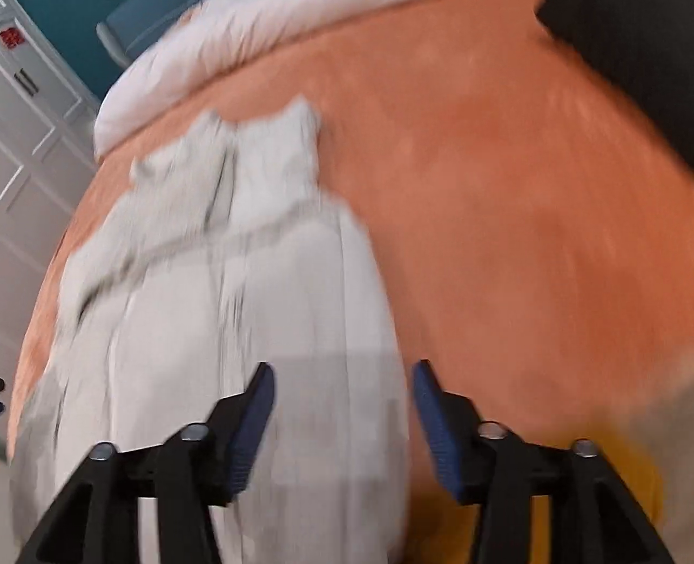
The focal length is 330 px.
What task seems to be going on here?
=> The gripper seems to be handling or folding a garment laid out on a bed.
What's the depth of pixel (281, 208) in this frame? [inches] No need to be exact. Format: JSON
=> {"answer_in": 11}
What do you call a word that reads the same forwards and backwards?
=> A palindrome
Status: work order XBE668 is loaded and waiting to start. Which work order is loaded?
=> The loaded work order is XBE668.
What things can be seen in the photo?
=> A pale garment, an orange bed cover, white bedding, a black object, white cabinet doors and gripper fingers
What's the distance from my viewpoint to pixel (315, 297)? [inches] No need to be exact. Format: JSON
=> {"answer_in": 8}
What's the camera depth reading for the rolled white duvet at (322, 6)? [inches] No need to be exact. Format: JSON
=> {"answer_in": 25}
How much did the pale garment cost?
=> Can't tell from the photo
